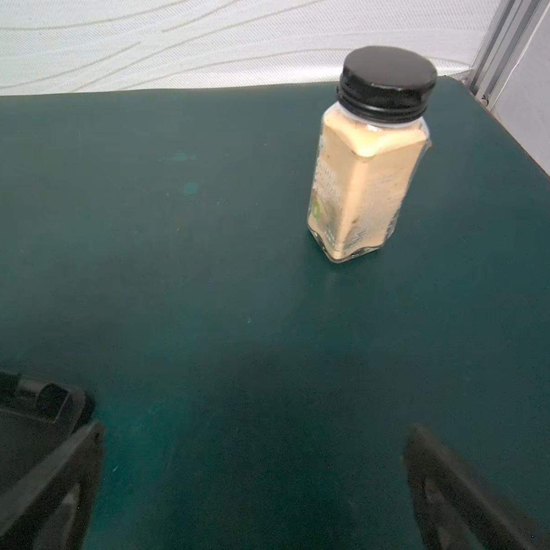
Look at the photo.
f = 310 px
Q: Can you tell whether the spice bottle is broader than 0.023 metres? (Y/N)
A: Y
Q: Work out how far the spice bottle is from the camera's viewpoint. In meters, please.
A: 0.141 metres
